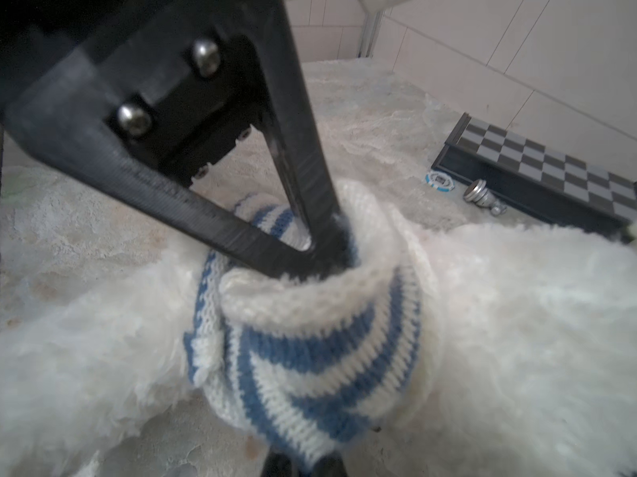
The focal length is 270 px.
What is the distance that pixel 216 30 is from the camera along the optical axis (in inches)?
2.43

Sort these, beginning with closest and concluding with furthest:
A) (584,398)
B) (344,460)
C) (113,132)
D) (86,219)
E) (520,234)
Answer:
(113,132), (584,398), (520,234), (344,460), (86,219)

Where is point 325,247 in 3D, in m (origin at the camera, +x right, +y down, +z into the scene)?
(0.001, 0.003, 0.075)

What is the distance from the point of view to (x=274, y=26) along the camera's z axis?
6.4 cm

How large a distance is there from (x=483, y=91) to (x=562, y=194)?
294 millimetres

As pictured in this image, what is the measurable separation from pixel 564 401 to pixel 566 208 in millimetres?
380

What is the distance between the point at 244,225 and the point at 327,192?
2.4cm

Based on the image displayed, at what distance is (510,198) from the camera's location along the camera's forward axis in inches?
15.55

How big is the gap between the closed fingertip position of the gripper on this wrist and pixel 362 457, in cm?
12.1

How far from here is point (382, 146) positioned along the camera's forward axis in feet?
1.450

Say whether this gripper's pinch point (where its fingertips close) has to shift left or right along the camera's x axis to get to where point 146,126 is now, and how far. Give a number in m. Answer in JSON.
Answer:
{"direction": "left", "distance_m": 0.032}

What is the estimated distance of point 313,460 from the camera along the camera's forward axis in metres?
0.063

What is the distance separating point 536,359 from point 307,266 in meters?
0.076

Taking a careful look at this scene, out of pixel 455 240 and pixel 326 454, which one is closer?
pixel 326 454

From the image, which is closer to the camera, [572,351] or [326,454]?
[326,454]

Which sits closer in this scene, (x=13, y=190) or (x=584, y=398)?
(x=584, y=398)

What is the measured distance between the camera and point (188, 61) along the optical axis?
0.062m

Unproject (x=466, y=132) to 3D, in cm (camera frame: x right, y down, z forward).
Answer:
(21.9, -14.7, 43.3)

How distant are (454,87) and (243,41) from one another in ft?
2.177

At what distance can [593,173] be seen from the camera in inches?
16.24

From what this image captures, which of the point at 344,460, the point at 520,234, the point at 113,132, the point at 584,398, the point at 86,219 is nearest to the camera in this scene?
the point at 113,132

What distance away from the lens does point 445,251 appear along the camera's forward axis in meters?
0.099

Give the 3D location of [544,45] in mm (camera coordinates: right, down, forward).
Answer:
(356, -285, 483)

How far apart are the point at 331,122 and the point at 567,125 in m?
0.380

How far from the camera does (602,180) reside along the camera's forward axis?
0.403 m

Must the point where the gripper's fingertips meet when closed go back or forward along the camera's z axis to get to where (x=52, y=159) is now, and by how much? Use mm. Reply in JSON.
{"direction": "back", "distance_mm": 38}

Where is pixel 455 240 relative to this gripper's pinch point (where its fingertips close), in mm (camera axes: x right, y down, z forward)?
(59, -55, 13)
